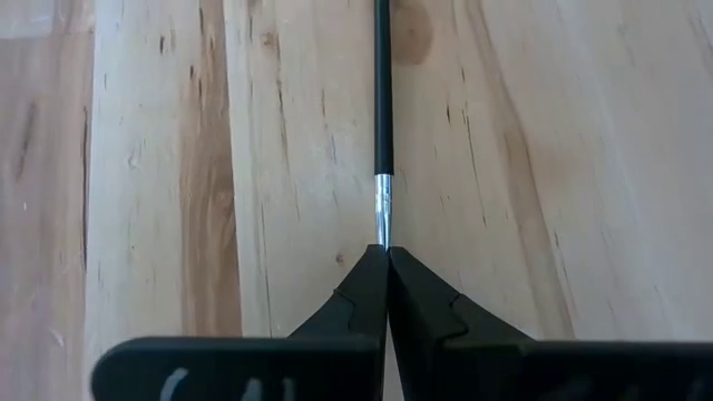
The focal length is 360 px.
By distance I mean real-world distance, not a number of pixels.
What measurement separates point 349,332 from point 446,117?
3.40 inches

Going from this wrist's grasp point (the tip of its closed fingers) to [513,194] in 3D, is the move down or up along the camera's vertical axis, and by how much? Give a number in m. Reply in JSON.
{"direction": "up", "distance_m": 0.022}

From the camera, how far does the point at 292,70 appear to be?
12.5 centimetres

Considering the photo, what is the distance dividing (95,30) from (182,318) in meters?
0.104

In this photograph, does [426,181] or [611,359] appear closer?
[611,359]

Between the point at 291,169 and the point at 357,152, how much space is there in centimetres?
2.2

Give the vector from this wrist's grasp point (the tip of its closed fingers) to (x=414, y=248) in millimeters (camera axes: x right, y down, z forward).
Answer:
(8, -5, 5)

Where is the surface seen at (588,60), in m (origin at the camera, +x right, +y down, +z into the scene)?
(0.082, -0.051, 0.127)

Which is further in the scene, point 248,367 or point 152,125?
point 152,125

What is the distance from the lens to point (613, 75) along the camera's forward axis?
0.414ft

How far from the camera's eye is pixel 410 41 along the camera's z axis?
5.03 inches

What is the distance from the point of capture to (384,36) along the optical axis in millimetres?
126

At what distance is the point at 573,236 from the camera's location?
117mm

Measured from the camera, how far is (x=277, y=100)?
0.403 ft

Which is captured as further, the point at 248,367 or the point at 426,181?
the point at 426,181

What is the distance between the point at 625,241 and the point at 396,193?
7.7 centimetres

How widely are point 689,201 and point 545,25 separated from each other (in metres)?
0.077

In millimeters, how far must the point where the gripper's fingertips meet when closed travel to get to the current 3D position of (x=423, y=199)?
24

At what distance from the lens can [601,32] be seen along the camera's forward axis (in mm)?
128

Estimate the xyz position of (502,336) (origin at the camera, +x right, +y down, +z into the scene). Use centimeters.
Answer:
(2.5, 2.3, 6.2)

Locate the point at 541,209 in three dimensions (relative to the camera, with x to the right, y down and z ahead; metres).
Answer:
(0.060, 0.002, 0.119)

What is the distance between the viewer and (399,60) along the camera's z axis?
127 millimetres

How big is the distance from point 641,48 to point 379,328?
0.457ft

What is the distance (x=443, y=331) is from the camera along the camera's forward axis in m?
0.063

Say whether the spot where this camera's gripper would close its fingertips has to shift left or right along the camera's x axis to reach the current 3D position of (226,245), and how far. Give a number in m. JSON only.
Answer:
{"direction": "left", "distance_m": 0.052}
